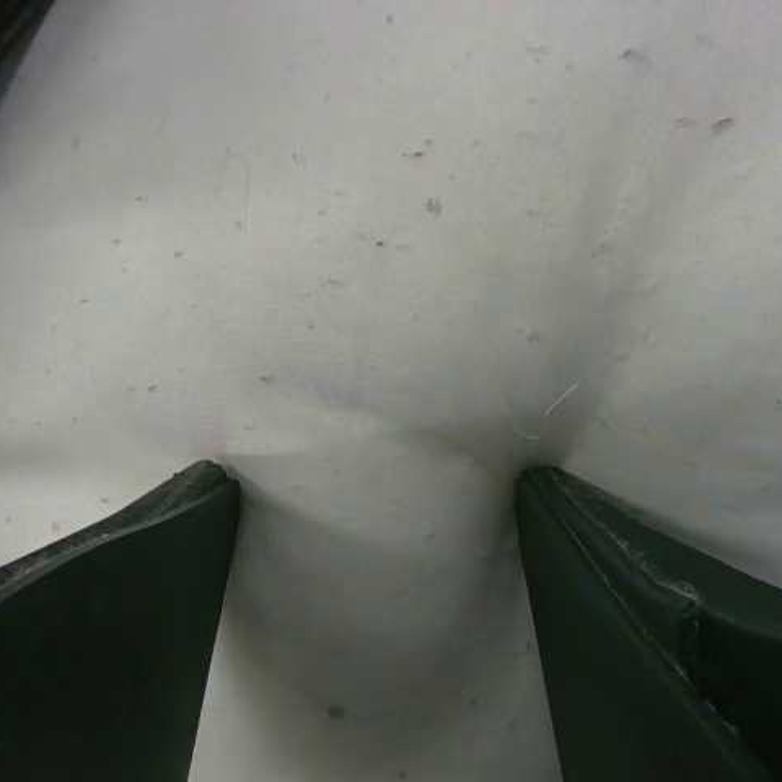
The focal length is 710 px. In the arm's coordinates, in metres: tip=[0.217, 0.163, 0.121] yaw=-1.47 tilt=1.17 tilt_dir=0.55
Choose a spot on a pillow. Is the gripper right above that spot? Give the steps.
Pillow: at (439, 245)
Where the gripper would land: (376, 476)
Offset right in the picture: about 0.029 m
Offset up in the picture: about 0.041 m
Picture right, in the arm's axes = (cos(yaw), sin(yaw)) = (cos(-1.47), sin(-1.47)) = (0.101, -0.995)
Picture up, in the arm's axes = (-sin(yaw), cos(yaw)) = (0.995, 0.101)
Move = offset right * picture right + offset up * picture up = 0.029 * (0.101, -0.995) + 0.041 * (0.995, 0.101) = (0.044, -0.025) m
Target = tip + move = (0.217, 0.163) + (0.044, -0.025) = (0.261, 0.138) m
Length of the move = sqrt(0.044^2 + (-0.025)^2) = 0.051 m
Lined up (within 0.02 m)? 0.051 >= 0.02, so no
